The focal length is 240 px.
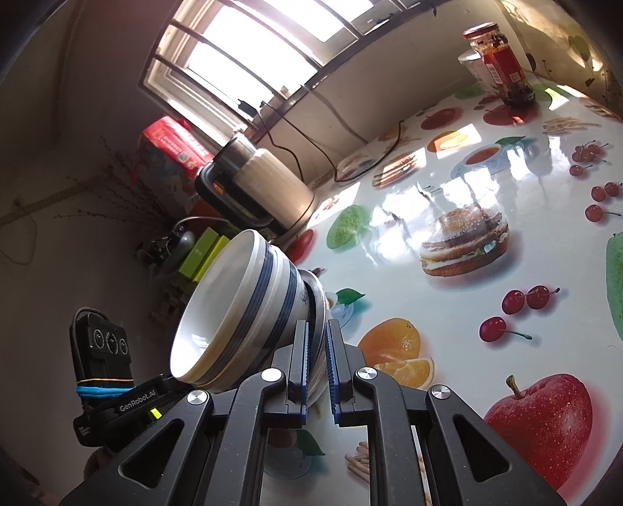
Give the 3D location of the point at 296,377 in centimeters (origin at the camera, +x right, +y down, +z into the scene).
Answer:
(-0.5, 4.0, 7.9)

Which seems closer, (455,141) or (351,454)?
(351,454)

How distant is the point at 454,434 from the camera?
0.149ft

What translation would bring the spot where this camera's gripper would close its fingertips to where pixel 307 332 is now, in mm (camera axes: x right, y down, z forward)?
(-3, -5, -19)

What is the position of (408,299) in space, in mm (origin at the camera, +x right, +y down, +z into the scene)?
(88, 31, 202)

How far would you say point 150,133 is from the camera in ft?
1.74

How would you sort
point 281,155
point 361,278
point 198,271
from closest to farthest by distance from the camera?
1. point 361,278
2. point 198,271
3. point 281,155

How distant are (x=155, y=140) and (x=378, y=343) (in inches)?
30.67

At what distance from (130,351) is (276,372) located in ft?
3.84

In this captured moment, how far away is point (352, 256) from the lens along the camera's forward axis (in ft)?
1.00

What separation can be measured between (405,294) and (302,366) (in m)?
0.15

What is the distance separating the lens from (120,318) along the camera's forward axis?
830mm

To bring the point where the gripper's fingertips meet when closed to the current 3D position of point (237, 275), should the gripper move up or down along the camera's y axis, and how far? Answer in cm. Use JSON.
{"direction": "up", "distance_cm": 2.8}

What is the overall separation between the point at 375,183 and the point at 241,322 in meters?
0.35

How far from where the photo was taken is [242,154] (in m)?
0.43

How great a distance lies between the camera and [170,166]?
1.979 feet

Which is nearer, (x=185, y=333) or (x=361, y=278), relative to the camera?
(x=185, y=333)

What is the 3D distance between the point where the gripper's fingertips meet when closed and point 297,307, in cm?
1.5

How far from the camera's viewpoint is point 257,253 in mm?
120

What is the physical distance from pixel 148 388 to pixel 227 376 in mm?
78

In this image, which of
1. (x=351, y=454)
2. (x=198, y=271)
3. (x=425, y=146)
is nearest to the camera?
(x=351, y=454)

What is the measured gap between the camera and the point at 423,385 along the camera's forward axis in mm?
143

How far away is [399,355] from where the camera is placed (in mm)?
175

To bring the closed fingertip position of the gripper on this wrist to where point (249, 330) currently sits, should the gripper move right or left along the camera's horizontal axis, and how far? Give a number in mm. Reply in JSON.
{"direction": "left", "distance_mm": 30}

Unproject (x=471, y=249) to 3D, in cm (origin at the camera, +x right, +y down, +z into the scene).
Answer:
(14.1, -1.3, 17.6)

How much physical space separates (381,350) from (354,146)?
568 mm

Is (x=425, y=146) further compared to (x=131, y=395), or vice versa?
(x=425, y=146)
